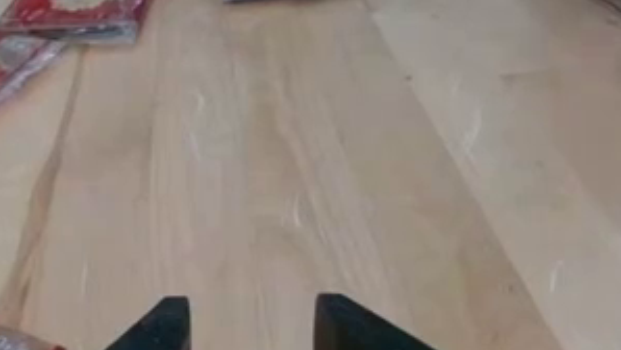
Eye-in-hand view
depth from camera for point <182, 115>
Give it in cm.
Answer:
35.5
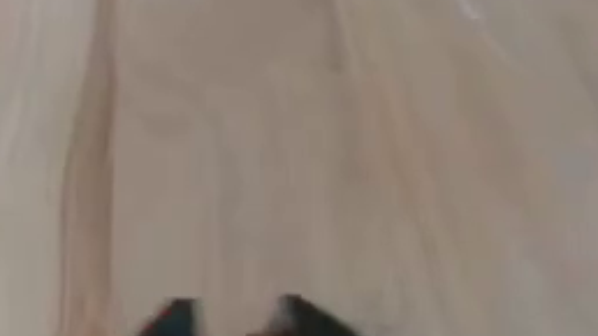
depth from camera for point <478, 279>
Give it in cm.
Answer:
10.7
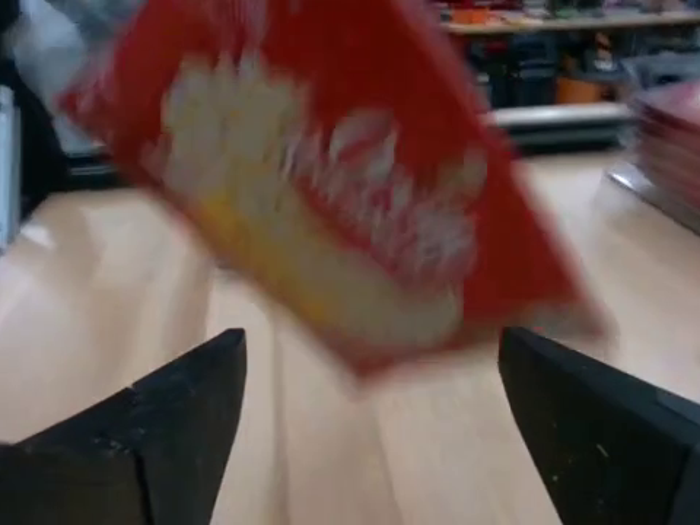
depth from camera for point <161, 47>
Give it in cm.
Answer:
11.7
